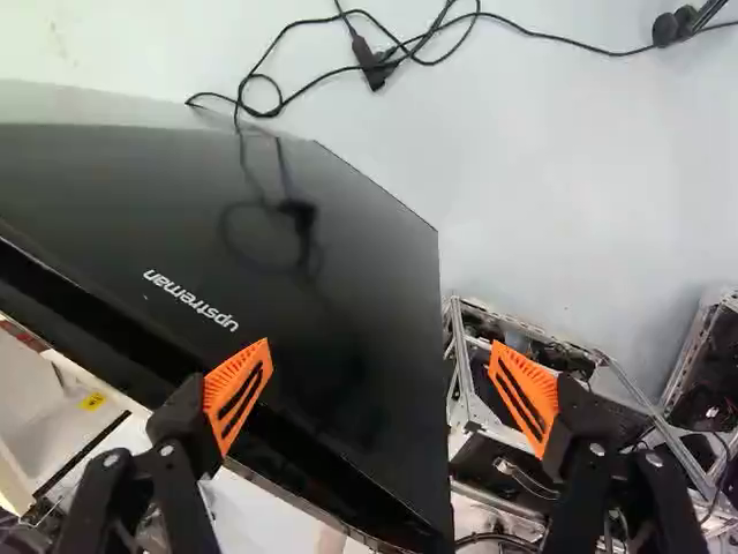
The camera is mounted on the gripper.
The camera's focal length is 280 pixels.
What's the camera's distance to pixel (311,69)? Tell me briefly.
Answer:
75.1 cm from the camera.
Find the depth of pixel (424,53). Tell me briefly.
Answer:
Somewhere near 69.6 cm.
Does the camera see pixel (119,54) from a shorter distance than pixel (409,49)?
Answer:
no
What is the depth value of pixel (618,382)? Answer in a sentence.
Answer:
I'd say 78.3 cm.
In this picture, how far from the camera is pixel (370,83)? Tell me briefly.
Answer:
Estimated at 73.0 cm.
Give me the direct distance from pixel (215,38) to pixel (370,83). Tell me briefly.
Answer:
Somewhere around 47.0 cm.
